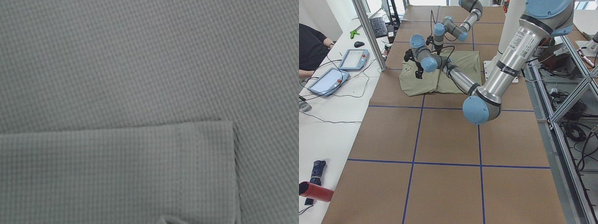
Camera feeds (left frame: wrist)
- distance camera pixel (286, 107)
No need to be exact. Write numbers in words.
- Nineteen centimetres.
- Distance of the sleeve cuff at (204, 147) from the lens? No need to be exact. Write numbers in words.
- Nineteen centimetres.
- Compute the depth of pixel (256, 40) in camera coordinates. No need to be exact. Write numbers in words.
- Twenty centimetres.
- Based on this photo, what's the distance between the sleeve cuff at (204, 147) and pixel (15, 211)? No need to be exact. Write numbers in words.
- Nine centimetres.
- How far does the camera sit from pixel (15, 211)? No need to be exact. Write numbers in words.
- Seventeen centimetres.
